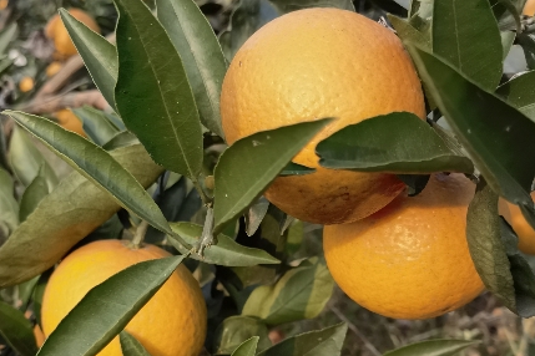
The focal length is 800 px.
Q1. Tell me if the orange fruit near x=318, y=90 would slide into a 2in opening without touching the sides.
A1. no

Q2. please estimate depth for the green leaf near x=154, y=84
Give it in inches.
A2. 11.7in

